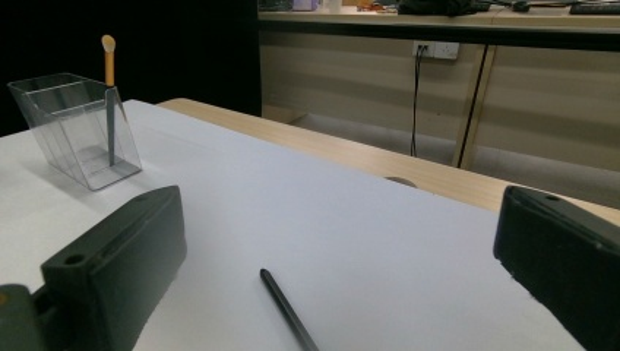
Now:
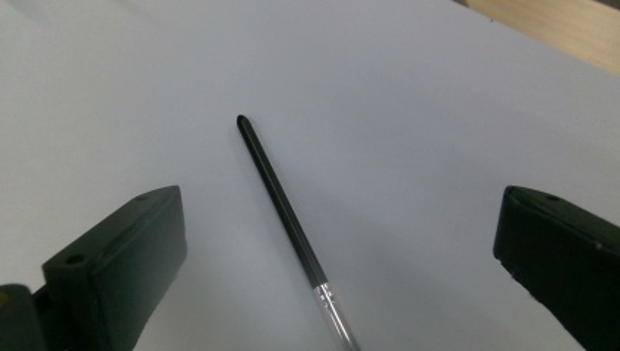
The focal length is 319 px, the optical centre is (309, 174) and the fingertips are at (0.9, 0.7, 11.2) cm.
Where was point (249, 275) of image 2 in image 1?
out of view
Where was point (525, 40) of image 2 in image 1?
[460, 204]
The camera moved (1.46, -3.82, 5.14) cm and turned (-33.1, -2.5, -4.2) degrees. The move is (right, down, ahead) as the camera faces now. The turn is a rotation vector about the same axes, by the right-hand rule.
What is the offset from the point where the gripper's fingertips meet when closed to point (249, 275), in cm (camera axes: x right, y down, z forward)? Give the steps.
Same point in image 1: out of view, so can't triangulate
Depth by eye ≈ 14.4 cm
Right of the camera = (x - centre x) · depth / focal length = (249 - 309) · 14.4 / 319 = -2.7 cm
Down from the camera = (y - centre y) · depth / focal length = (275 - 174) · 14.4 / 319 = 4.6 cm
From the fingertips = (right, down, depth) - fingertips = (-2.7, 4.6, 14.4) - (0.9, 0.7, 11.2) = (-3.6, 3.9, 3.2) cm
Would closing now pinch that exact spot? no
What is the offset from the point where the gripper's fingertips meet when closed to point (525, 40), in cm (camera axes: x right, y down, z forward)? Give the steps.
Same point in image 1: (460, 204)
Lens distortion: small
With the camera's turn undone = (460, 204) rotated by (33.1, 2.5, 4.2) degrees = (501, 19)
Disparity in x = 501 - 525 = -24 px
Pixels from centre = 501 - 309 = 192 px
Depth = (focal length · move right - pixels from centre · move ahead) / disparity = (319 · 1.46 - 192 · 5.14) / (-24) = (465.74 - 986.88) / (-24) = -521.14 / (-24) = 21.7 cm
Right of the camera ≈ 14.9 cm
Down from the camera ≈ -9.3 cm
From the fingertips = (right, down, depth) - fingertips = (14.9, -9.3, 21.7) - (0.9, 0.7, 11.2) = (14.0, -10.0, 10.5) cm
Would closing now pinch that exact spot? no
